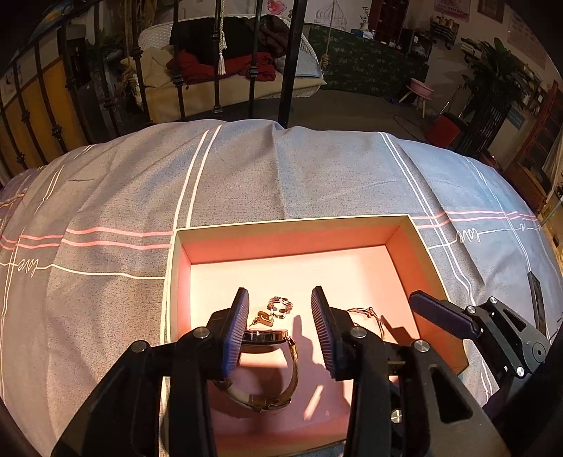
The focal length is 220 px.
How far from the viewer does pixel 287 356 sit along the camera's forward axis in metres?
0.142

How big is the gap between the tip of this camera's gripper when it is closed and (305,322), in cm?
4.7

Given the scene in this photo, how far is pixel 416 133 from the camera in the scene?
62.09 inches

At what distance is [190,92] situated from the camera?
31.88 inches

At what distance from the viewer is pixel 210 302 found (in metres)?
0.158

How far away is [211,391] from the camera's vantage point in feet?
0.393

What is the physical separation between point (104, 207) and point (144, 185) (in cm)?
5.2

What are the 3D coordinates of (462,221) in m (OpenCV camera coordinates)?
(0.270, -0.023, 0.237)

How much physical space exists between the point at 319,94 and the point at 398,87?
1.208 m

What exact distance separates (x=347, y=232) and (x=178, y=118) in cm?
106.0

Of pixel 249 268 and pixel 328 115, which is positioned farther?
pixel 328 115

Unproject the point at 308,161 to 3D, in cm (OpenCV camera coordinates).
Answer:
(3.4, -9.7, 26.3)

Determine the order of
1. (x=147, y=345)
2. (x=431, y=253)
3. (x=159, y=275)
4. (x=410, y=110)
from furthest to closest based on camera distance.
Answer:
(x=410, y=110)
(x=431, y=253)
(x=159, y=275)
(x=147, y=345)

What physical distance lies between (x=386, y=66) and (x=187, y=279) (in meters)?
2.813

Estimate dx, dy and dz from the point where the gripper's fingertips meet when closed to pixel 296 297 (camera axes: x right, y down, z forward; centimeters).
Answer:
(1.3, 1.4, 3.9)

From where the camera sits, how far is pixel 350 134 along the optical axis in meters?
0.329

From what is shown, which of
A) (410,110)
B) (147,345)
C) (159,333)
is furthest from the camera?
(410,110)

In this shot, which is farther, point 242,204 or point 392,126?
point 392,126

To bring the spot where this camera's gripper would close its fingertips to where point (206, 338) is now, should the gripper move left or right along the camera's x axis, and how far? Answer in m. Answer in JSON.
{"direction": "left", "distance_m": 0.028}

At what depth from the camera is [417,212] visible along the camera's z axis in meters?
0.244

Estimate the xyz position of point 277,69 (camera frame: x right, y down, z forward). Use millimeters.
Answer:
(-19, -979, 983)

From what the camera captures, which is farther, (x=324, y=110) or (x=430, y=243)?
(x=324, y=110)

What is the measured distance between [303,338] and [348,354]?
8.9 cm

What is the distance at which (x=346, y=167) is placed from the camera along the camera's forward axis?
0.266 m

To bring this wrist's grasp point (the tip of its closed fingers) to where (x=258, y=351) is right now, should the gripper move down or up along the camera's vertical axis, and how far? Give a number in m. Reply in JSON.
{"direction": "down", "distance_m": 0.048}

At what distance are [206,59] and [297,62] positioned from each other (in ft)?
1.730

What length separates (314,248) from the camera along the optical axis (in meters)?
0.187
